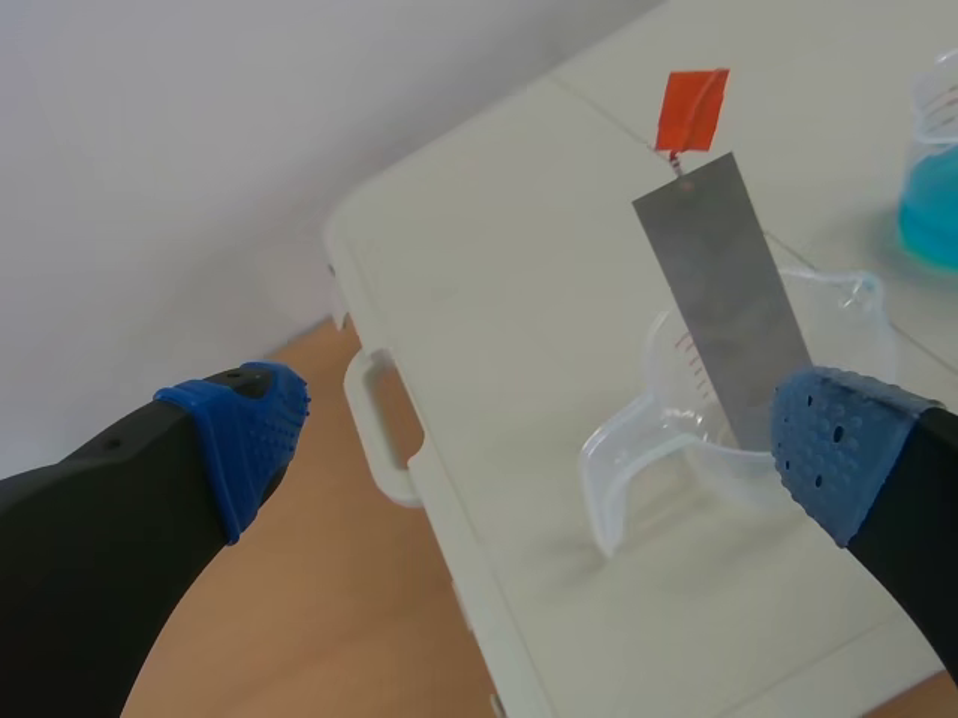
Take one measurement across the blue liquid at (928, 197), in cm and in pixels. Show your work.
True span ≈ 5.4 cm
Opposite edges: (928, 157), (928, 259)
Span in the image = 259 - 157 = 102 px
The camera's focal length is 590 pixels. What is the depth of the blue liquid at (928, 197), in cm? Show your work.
Distance from the camera = focal length * true span / span in the image = 590 * 5.4 / 102 = 31.2 cm
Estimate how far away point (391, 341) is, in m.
0.43
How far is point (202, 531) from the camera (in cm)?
8.8
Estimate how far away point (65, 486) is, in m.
0.06
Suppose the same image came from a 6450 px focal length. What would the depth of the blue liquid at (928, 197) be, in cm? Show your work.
Distance from the camera = focal length * true span / span in the image = 6450 * 5.4 / 102 = 341.5 cm
